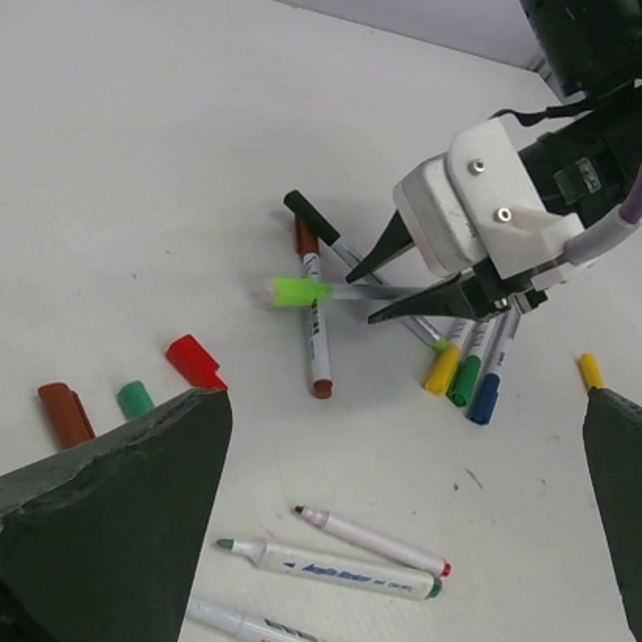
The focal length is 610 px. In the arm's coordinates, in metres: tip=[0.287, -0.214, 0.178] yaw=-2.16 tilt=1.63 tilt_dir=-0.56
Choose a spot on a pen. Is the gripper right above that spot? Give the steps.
Pen: at (334, 525)
Spot straight below the gripper: (208, 595)
Error right in the image: about 0.052 m
Error up in the image: about 0.042 m
Image right, in the arm's axes = (cos(yaw), sin(yaw)) = (cos(-2.16), sin(-2.16)) = (-0.556, -0.831)
Image up, in the arm's axes = (-sin(yaw), cos(yaw)) = (0.831, -0.556)
Move = error right * image right + error up * image up = 0.052 * (-0.556, -0.831) + 0.042 * (0.831, -0.556) = (0.006, -0.067) m
Target = tip + move = (0.287, -0.214) + (0.006, -0.067) = (0.293, -0.281) m
Distance to move = sqrt(0.006^2 + (-0.067)^2) = 0.067 m
Lined up (within 0.02 m)? 0.067 >= 0.02, so no
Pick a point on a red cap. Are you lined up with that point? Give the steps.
Red cap: at (186, 354)
Spot straight below the gripper: (208, 595)
Error right in the image: about -0.038 m
Error up in the image: about 0.104 m
Image right, in the arm's axes = (cos(yaw), sin(yaw)) = (cos(-2.16), sin(-2.16)) = (-0.556, -0.831)
Image up, in the arm's axes = (-sin(yaw), cos(yaw)) = (0.831, -0.556)
Move = error right * image right + error up * image up = -0.038 * (-0.556, -0.831) + 0.104 * (0.831, -0.556) = (0.108, -0.026) m
Target = tip + move = (0.287, -0.214) + (0.108, -0.026) = (0.395, -0.240) m
Distance to move = sqrt(0.108^2 + (-0.026)^2) = 0.111 m
Lined up (within 0.02 m)? 0.111 >= 0.02, so no
